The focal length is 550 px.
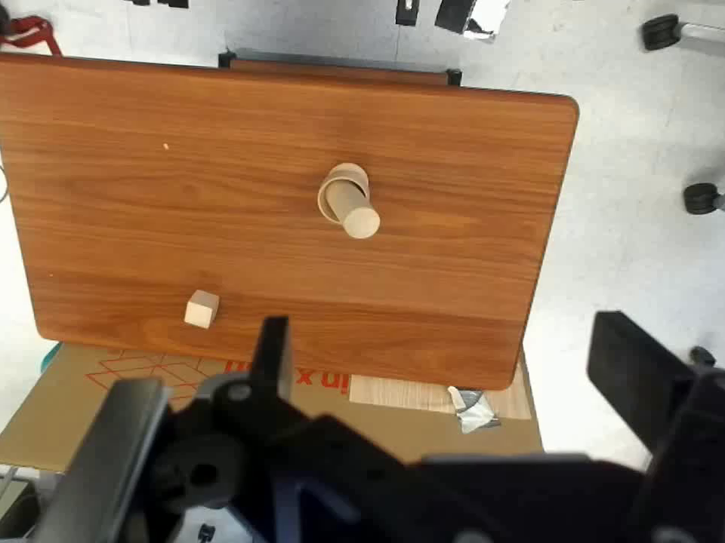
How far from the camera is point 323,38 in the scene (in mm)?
1181

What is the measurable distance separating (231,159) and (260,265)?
0.12m

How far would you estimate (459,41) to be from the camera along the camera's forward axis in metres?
1.17

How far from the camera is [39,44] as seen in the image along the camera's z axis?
3.939 feet

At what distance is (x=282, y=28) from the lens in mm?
1177

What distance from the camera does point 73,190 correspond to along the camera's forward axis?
598 millimetres

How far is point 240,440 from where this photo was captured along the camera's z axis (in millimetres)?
106

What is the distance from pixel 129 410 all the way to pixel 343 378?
59.4 centimetres

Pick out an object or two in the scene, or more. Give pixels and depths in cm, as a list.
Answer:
- cup [347,175]: 50.8 cm
- cylinder [355,207]: 46.9 cm

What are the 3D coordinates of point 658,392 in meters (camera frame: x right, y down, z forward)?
(0.068, 0.028, 0.130)

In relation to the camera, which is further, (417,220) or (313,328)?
(313,328)

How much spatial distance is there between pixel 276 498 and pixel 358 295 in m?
0.53

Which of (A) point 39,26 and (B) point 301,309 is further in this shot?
(A) point 39,26

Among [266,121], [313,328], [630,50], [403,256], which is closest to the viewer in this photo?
[266,121]

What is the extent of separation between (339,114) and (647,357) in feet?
1.49

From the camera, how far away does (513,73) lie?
118.4cm

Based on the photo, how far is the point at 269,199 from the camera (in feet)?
1.93

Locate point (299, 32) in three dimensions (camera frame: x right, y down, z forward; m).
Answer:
(-0.135, -0.509, 1.178)
